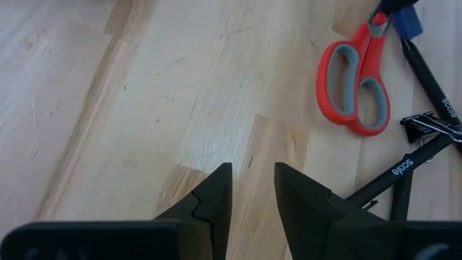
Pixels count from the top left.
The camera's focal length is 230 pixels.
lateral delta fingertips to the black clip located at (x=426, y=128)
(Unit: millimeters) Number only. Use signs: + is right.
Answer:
+142
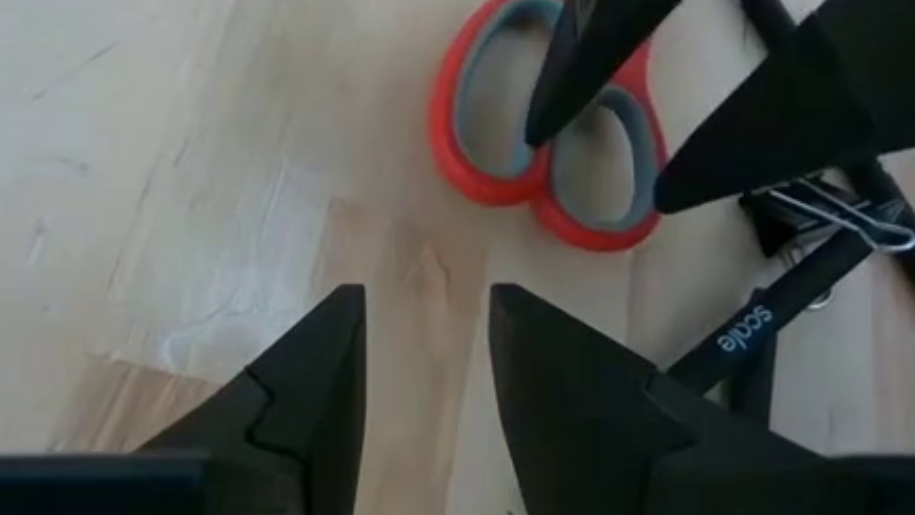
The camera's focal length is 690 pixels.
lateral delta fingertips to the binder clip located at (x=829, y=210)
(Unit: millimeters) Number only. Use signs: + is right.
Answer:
+123
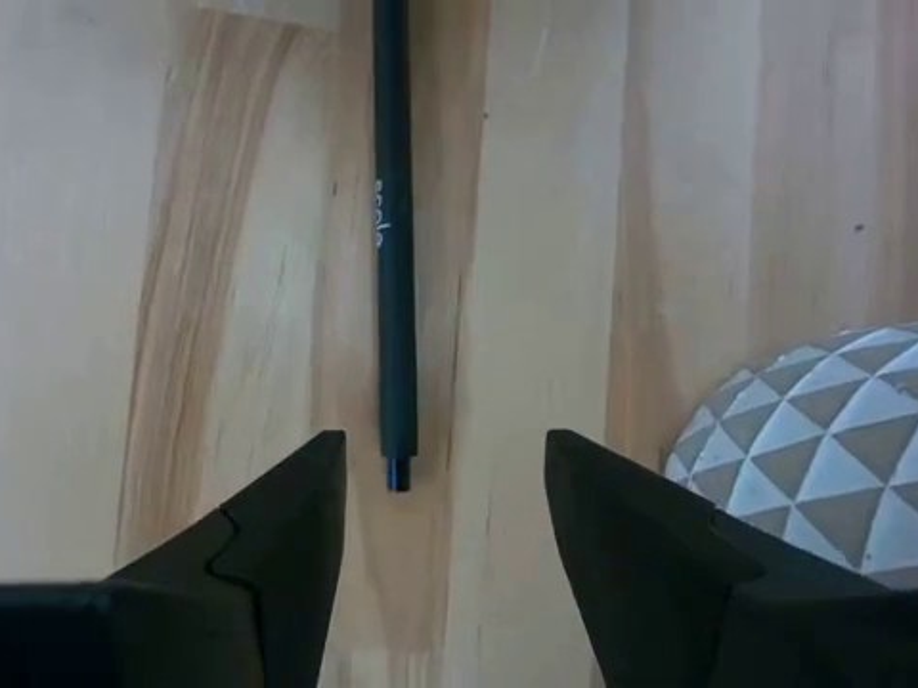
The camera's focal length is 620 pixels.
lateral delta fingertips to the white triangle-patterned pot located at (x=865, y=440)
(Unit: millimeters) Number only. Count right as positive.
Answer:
+86
